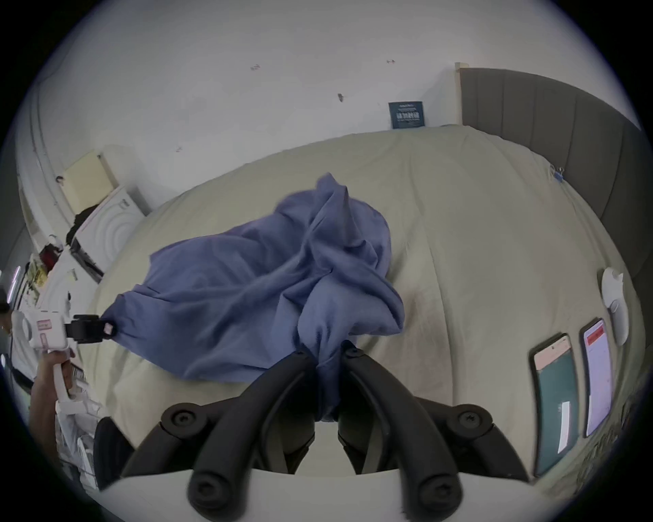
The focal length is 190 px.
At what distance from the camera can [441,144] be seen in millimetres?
440

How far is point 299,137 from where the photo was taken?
837mm

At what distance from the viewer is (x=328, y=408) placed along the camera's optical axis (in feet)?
0.272

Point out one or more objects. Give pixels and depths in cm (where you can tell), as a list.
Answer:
- grey padded headboard (565, 141)
- cloth (328, 352): 9.6 cm

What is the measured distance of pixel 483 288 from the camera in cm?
17.2

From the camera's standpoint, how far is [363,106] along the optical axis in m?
0.714

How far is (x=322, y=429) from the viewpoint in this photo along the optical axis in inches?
5.18

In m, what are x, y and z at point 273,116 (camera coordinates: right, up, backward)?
(-0.257, 0.711, -0.749)

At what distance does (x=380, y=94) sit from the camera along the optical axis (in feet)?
2.155

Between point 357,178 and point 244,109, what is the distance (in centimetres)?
81.2

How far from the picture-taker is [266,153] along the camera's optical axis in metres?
0.895

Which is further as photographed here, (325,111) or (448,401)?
(325,111)

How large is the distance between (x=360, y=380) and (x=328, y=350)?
0.101 feet

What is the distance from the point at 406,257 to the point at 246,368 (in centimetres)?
22.1

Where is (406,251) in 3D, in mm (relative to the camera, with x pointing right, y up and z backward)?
(103, 12, -234)

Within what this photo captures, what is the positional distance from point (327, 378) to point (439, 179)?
1.289ft

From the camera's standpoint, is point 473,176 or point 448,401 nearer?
point 448,401

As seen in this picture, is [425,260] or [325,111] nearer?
[425,260]
